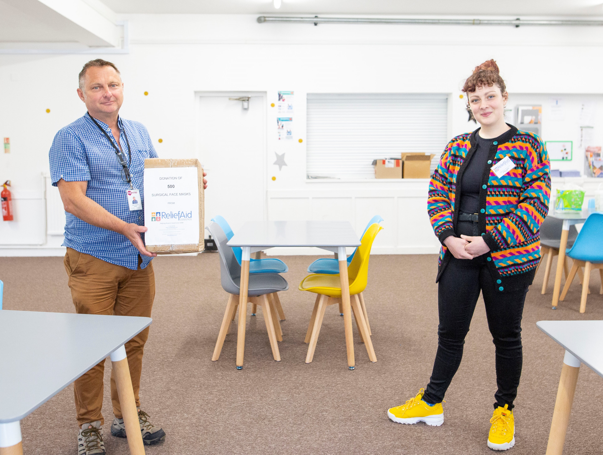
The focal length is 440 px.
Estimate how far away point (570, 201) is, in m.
3.955
